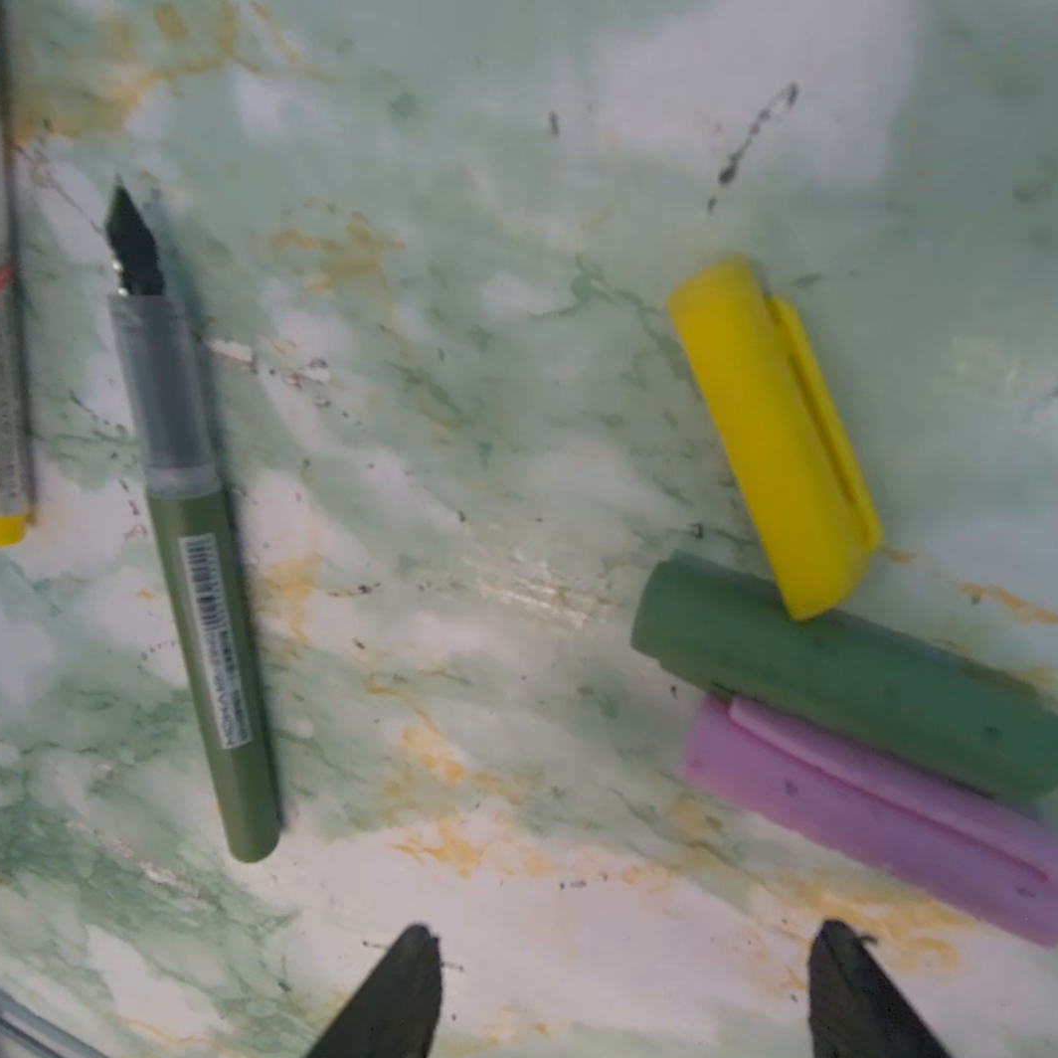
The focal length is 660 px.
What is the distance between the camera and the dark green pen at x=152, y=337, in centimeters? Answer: Approx. 10.7 centimeters.
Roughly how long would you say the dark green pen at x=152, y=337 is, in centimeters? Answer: Approx. 12.3 centimeters.
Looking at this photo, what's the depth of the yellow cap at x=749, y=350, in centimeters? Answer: Approx. 7.8 centimeters.
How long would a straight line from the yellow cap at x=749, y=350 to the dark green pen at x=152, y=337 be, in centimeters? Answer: Approx. 9.6 centimeters.
